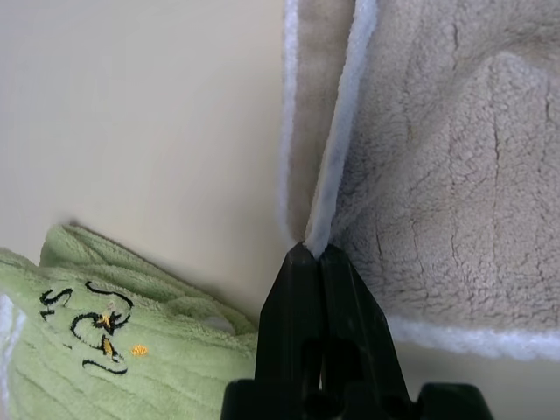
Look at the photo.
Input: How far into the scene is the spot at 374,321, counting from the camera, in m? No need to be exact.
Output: 0.08m
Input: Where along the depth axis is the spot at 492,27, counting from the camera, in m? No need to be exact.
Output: 0.12m
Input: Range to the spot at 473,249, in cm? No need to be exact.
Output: 13cm
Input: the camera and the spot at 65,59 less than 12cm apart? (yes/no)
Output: no
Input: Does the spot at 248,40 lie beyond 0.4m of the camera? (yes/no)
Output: no
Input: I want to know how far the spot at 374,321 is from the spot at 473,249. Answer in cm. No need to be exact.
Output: 7cm
